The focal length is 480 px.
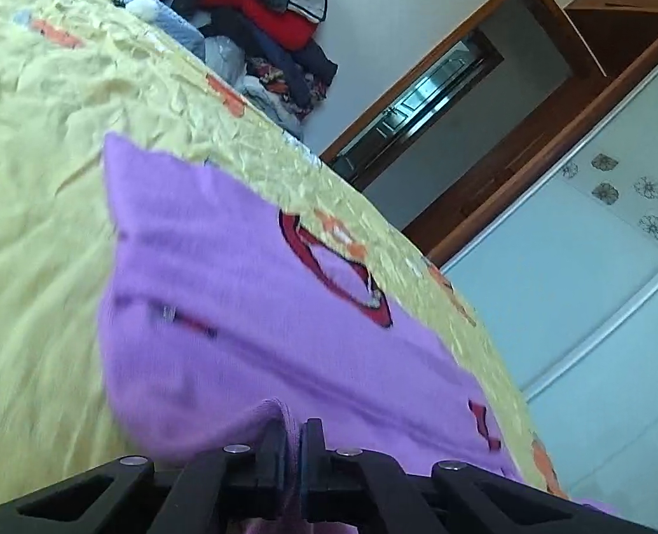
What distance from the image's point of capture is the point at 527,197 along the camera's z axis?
5.521 ft

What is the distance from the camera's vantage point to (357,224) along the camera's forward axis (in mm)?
734

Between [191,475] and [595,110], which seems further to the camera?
[595,110]

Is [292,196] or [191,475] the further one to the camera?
[292,196]

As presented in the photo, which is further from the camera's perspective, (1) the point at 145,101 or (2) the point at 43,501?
(1) the point at 145,101

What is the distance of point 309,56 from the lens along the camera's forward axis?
216.4 cm

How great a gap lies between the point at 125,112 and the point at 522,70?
10.852 ft

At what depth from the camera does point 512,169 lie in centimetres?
243.8

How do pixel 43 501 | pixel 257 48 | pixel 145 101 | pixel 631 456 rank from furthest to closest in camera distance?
1. pixel 257 48
2. pixel 631 456
3. pixel 145 101
4. pixel 43 501

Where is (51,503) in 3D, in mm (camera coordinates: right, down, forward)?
(-50, 42, 67)

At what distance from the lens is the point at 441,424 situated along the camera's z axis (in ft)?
1.255

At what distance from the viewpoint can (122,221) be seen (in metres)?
0.247

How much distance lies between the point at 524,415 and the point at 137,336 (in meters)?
0.672

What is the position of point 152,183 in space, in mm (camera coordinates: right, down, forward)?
(-117, -58, 302)

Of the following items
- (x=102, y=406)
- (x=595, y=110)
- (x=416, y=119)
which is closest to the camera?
(x=102, y=406)

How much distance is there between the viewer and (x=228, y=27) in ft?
6.276

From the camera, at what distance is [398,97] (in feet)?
8.551

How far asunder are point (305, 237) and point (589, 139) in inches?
61.67

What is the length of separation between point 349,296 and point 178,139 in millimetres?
216

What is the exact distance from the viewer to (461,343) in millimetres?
695

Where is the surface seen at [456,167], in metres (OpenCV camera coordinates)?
(1.177, -0.936, 4.243)

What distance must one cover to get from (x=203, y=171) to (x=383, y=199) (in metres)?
4.143

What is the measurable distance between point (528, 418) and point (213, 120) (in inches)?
25.67
